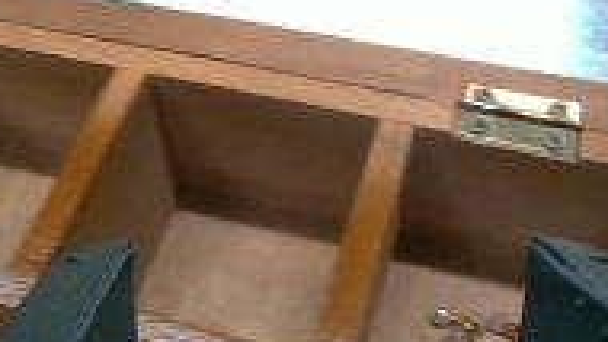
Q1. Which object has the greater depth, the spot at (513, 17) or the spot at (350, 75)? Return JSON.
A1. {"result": "spot at (513, 17)"}

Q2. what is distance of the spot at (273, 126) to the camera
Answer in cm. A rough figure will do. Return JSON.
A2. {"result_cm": 17}

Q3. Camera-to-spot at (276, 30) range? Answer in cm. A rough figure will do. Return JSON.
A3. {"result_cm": 18}

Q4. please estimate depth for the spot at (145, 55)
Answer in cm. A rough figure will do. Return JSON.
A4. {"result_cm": 17}

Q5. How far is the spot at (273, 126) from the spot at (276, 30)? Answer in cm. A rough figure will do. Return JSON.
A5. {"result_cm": 3}

